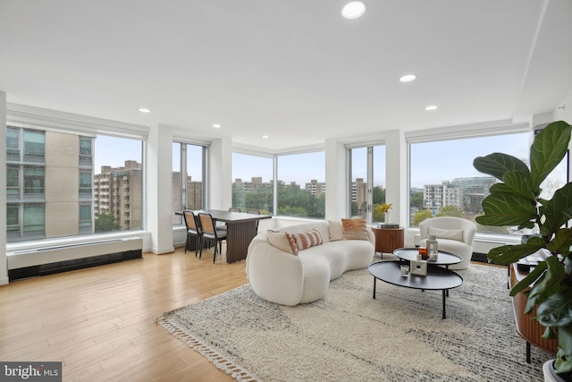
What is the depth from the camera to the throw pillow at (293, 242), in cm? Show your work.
Edge pixels: (287, 232), (296, 255)
Physical size parallel to the image plane ~ 28.9 cm
Size in the image = sqrt((296 - 287)**2 + (255 - 232)**2) = 25 px
Focal length ~ 270 px
Distance from the camera = focal length * physical size / size in the image = 270 * 28.9 / 25 = 312.1 cm
